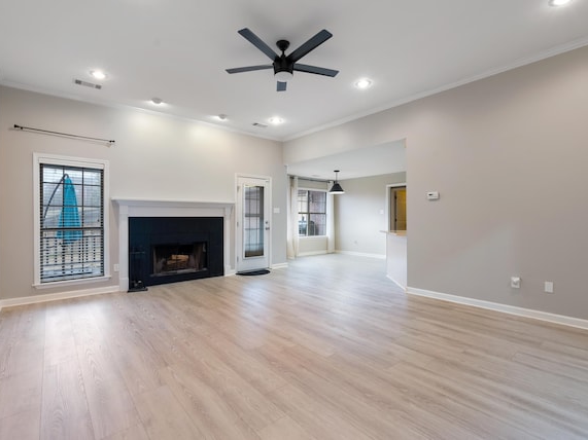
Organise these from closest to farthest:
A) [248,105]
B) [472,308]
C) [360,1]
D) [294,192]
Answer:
1. [360,1]
2. [472,308]
3. [248,105]
4. [294,192]

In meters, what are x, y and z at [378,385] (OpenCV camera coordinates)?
(0.59, 1.17, 2.10)

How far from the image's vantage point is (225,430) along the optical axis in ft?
5.40

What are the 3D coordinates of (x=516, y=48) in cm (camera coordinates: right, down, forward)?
(242, -186, 325)

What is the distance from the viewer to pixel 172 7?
8.50 ft

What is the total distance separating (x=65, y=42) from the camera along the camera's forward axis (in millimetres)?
3112

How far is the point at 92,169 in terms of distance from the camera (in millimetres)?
4596

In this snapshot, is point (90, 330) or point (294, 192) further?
point (294, 192)

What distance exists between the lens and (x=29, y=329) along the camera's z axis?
313 cm

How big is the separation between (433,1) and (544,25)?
1240mm

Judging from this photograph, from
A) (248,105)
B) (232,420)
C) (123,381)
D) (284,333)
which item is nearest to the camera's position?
(232,420)

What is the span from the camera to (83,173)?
14.9 feet

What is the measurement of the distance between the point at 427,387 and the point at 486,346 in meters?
1.04

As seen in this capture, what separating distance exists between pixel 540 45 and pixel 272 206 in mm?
4984

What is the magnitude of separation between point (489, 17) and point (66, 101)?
17.8ft

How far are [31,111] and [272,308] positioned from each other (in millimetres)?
4318

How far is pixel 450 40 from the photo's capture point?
10.1 feet

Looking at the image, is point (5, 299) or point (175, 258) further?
point (175, 258)

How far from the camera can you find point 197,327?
10.5 ft

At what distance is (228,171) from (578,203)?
5310mm

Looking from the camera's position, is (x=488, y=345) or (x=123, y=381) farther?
(x=488, y=345)

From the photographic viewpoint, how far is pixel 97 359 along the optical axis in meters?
2.47

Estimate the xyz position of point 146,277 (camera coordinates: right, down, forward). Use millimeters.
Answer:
(-2492, 968, 5013)
